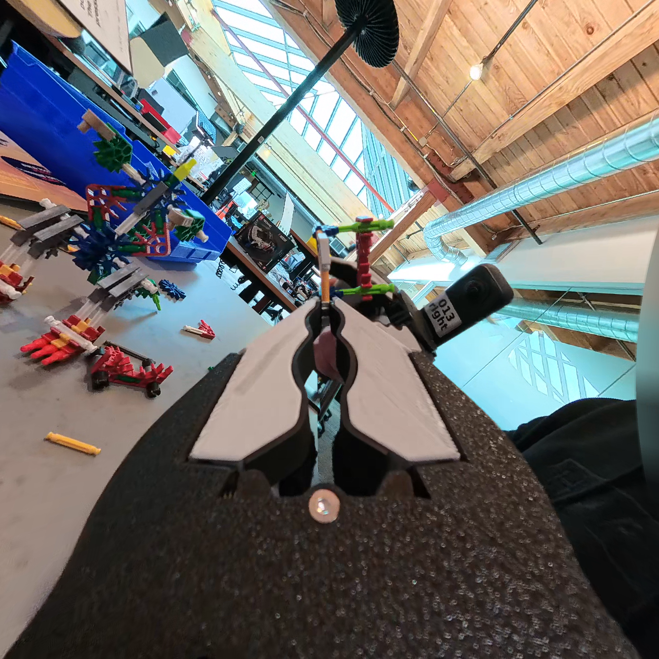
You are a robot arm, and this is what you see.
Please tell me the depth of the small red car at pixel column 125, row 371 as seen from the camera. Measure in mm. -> Roughly 203 millimetres from the viewpoint.
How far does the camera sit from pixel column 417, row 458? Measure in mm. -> 63 millimetres from the camera.
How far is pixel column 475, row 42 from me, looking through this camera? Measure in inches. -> Close to 101.7 inches.
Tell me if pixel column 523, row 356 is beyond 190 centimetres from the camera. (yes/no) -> Yes.
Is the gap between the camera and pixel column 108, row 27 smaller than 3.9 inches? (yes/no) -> No.
